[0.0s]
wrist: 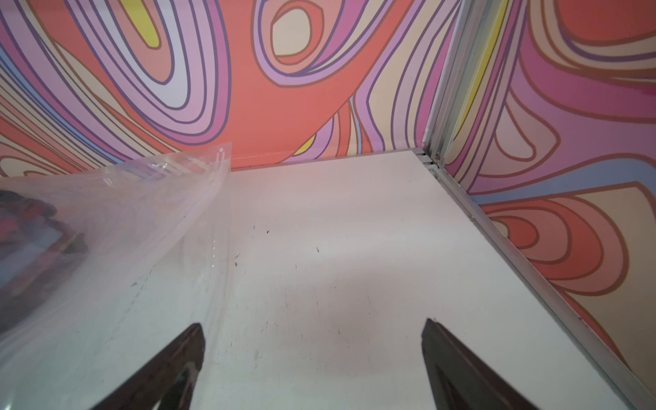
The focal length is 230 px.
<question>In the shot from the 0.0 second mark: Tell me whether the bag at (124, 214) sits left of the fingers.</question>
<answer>Yes.</answer>
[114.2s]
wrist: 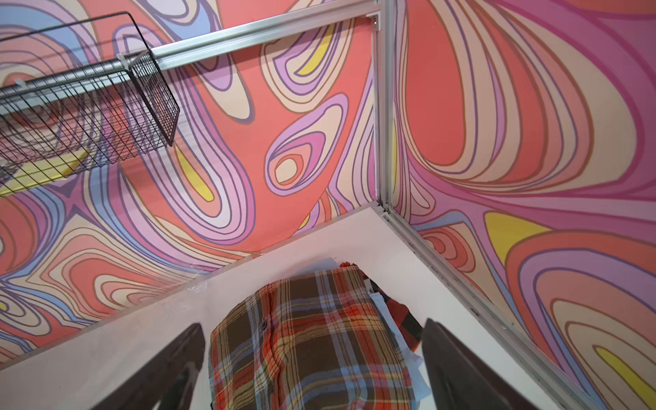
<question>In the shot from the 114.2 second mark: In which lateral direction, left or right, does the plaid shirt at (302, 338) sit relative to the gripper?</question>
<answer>Left.</answer>
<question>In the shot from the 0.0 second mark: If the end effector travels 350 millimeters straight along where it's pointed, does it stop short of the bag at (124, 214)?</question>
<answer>No.</answer>
